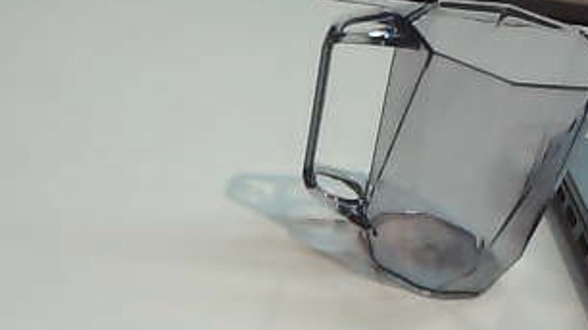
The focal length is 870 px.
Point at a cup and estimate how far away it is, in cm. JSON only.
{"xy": [464, 146], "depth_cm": 32.1}
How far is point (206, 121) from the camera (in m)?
0.461
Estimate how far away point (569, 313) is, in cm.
37.3
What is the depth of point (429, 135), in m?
0.327
